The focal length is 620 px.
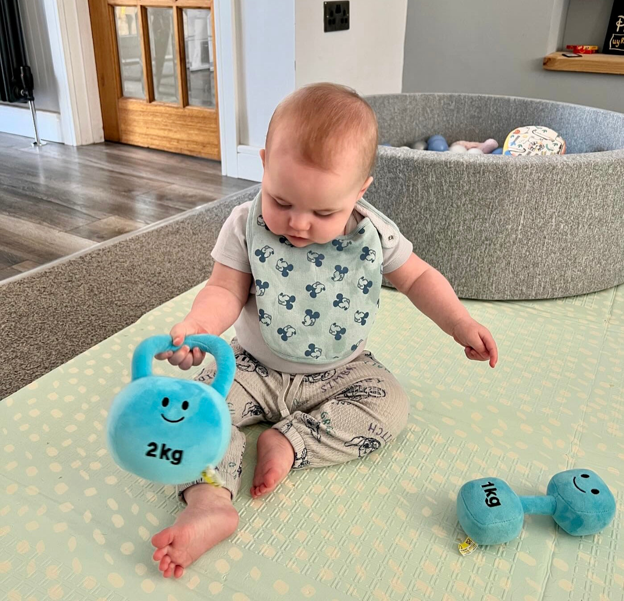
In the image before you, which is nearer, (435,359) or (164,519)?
(164,519)

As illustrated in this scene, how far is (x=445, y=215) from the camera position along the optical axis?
125cm

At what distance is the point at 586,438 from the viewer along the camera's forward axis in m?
0.91

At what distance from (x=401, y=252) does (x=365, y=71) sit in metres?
1.62

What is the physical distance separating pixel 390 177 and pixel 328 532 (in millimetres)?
755

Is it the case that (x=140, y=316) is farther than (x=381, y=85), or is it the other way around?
(x=381, y=85)

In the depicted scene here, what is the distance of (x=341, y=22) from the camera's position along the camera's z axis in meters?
2.14

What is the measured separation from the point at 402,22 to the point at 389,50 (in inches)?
5.1

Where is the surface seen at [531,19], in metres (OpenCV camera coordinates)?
(0.77, -0.99, 2.17)

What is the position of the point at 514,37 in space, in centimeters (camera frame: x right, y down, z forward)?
(73, -95, 222)

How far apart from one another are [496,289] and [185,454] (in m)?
0.91

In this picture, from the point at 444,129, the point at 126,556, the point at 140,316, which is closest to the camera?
the point at 126,556

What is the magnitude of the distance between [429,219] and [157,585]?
87 cm

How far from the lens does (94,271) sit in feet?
5.06

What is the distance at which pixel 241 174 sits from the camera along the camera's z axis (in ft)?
7.86

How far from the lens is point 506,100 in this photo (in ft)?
6.00

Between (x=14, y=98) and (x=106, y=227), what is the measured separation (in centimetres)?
123

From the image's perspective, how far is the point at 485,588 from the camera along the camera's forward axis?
26.9 inches

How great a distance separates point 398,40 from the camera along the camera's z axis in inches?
96.0

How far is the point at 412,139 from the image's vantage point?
1919mm

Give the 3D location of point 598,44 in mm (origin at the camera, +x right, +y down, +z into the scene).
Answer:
(1049, -934, 2254)

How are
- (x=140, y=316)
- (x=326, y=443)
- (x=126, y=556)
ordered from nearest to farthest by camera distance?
(x=126, y=556) < (x=326, y=443) < (x=140, y=316)

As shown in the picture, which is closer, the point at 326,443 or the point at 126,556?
the point at 126,556
